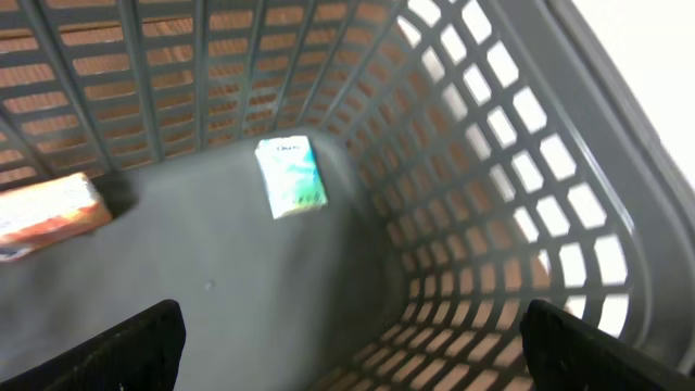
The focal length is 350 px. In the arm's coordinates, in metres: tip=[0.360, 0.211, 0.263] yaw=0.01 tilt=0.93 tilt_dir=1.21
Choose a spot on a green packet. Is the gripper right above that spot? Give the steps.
Green packet: at (295, 189)
Going straight down, the gripper lands at: (224, 331)
Error right in the picture: about 0.045 m
Error up in the picture: about 0.129 m
Picture right, in the arm's axes = (cos(yaw), sin(yaw)) = (cos(0.01), sin(0.01)) = (1.000, 0.010)
Picture up, in the arm's axes = (-sin(yaw), cos(yaw)) = (-0.010, 1.000)
Move = error right * picture right + error up * picture up = 0.045 * (1.000, 0.010) + 0.129 * (-0.010, 1.000) = (0.044, 0.129) m
New position = tip + move = (0.360, 0.211) + (0.044, 0.129) = (0.404, 0.340) m
Length of the move = sqrt(0.044^2 + 0.129^2) = 0.136 m
Lined up (within 0.02 m)? 0.136 >= 0.02, so no
